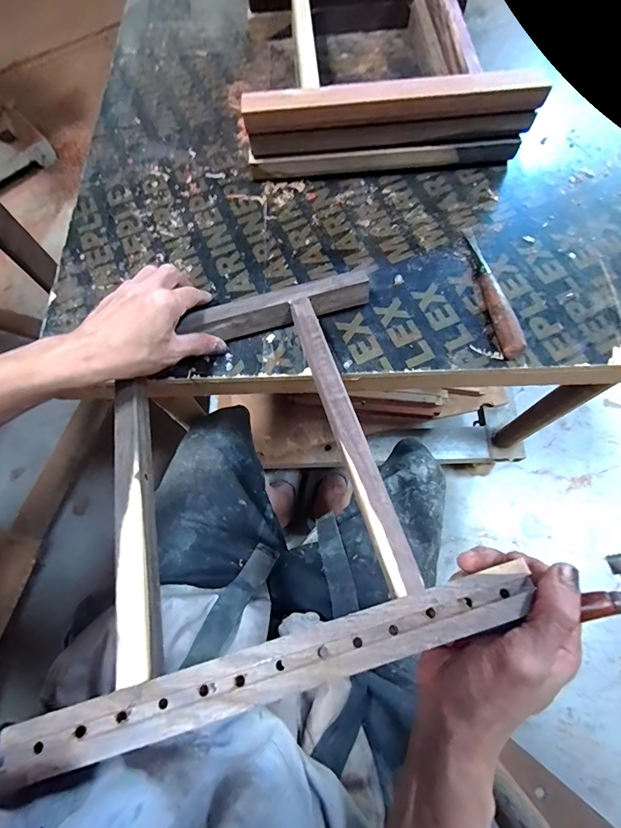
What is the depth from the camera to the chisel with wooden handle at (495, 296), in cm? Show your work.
Edge pixels: (471, 231), (515, 360)
Physical size across the line of sight ≈ 14.6 cm
Size in the image = √((515 - 471)² + (360 - 231)²) = 136 px
Focal length ≈ 380 px
Distance from the camera = focal length × physical size / size in the image = 380 × 14.6 / 136 = 40.8 cm
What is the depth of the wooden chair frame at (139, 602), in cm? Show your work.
Edge pixels: (0, 750), (530, 571)
Physical size across the line of sight ≈ 44.7 cm
Size in the image = √((530 - 0)² + (750 - 571)²) = 559 px
Distance from the camera = focal length × physical size / size in the image = 380 × 44.7 / 559 = 30.4 cm
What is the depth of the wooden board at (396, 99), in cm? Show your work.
Edge pixels: (241, 115), (550, 87)
Physical size across the line of sight ≈ 33.4 cm
Size in the image = √((550 - 241)² + (115 - 87)²) = 310 px
Distance from the camera = focal length × physical size / size in the image = 380 × 33.4 / 310 = 40.9 cm
